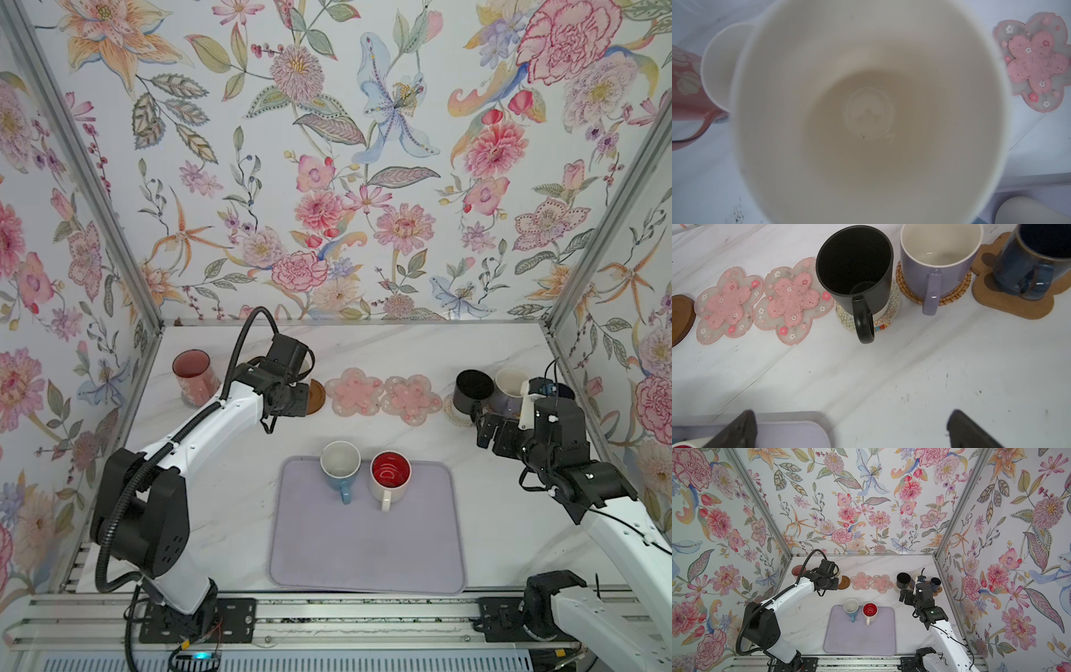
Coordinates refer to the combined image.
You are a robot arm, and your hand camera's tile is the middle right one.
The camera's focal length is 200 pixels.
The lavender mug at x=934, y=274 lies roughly 173 mm from the fingertips.
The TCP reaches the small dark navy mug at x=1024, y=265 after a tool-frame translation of 187 mm right, 34 mm up and 139 mm forward.
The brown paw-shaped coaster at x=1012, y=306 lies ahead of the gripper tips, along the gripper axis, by 165 mm.
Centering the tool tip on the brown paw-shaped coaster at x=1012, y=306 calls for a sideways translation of 215 mm right.
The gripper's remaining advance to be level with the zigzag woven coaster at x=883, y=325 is 186 mm.
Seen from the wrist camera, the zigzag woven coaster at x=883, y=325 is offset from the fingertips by 52 mm right.
